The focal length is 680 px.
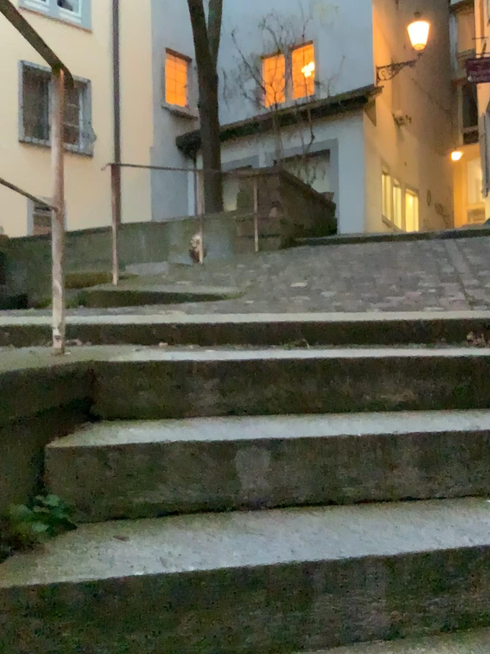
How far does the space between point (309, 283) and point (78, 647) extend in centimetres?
288

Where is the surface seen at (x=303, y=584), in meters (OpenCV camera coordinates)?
(0.11, 0.49, 1.32)

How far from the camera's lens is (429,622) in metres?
1.38

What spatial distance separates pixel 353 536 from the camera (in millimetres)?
1415

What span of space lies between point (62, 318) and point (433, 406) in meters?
1.30

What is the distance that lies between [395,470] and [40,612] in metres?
0.90

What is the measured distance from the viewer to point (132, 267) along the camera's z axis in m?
4.59

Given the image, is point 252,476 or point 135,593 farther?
point 252,476

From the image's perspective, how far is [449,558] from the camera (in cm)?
140

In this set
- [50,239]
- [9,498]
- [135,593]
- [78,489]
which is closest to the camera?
[135,593]

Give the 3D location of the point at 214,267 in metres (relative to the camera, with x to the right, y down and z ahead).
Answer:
(-0.21, -0.41, 4.64)

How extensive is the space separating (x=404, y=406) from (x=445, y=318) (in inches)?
33.5

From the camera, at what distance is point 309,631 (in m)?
1.33

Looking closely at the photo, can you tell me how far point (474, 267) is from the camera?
3.99 m

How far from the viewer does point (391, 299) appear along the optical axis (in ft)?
10.5

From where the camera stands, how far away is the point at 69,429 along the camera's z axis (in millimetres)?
1660

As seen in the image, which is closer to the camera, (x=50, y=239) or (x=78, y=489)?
(x=78, y=489)

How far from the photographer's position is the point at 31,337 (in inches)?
85.8

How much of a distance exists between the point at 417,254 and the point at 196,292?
1588 millimetres

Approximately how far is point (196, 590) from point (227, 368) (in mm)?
820

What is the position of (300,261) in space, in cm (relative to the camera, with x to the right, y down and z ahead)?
(38, -45, 458)

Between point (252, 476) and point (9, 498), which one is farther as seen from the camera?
point (252, 476)

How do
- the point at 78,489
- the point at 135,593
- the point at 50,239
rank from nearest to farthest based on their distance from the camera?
the point at 135,593, the point at 78,489, the point at 50,239
